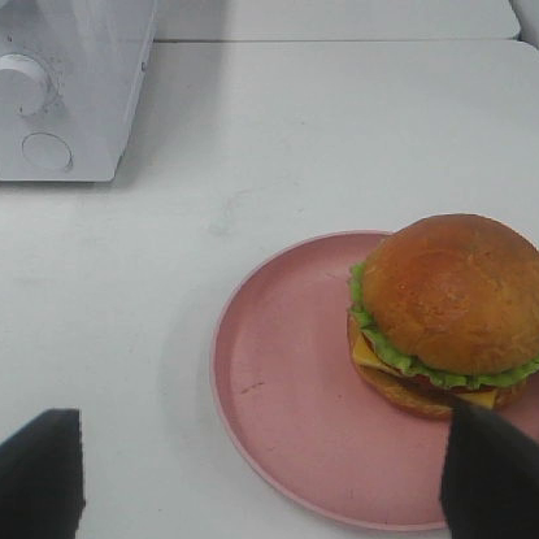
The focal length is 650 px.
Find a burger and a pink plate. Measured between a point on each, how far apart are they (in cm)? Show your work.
Burger: at (455, 312), depth ≈ 33.8 cm
Pink plate: at (288, 370), depth ≈ 41.7 cm
Difference in the image plane ≈ 9.3 cm
Depth difference = 41.7 - 33.8 = 7.9 cm
Straight-line distance = sqrt(difference in the image plane^2 + depth difference^2) = sqrt(9.3^2 + 7.9^2) = 12.2 cm
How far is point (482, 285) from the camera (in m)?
0.339
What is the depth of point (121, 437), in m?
0.389
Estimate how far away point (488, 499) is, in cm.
10.2
